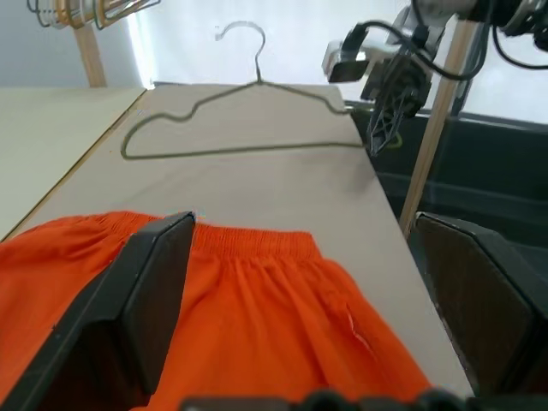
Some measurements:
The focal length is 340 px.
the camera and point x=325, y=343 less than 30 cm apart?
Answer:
Yes.
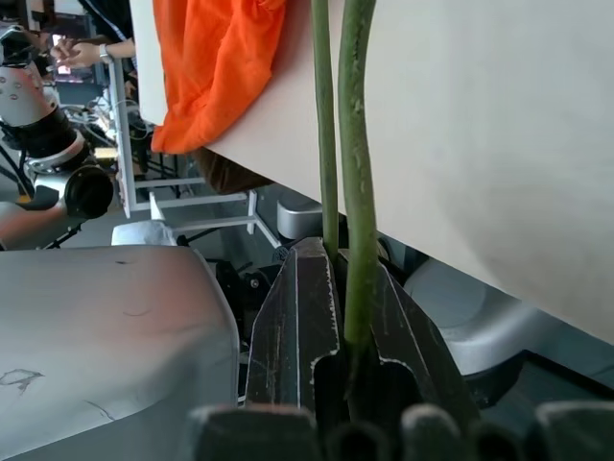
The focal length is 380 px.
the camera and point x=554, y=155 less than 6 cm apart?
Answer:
No.
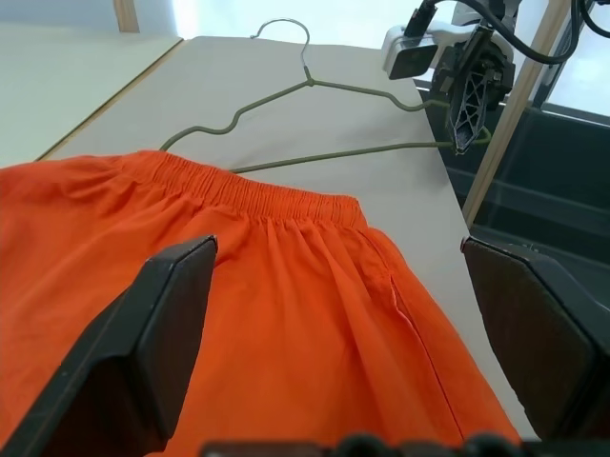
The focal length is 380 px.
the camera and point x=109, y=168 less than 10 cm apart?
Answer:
No.
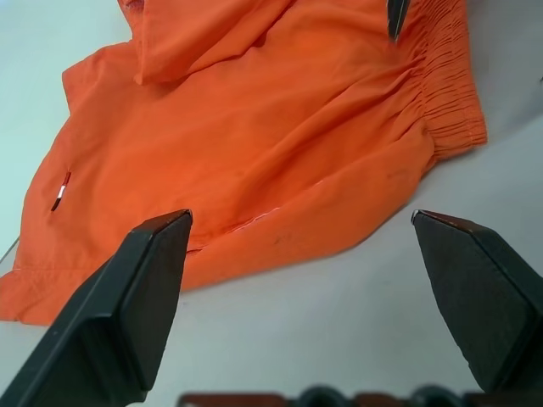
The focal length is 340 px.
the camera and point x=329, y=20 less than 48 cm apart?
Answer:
Yes.
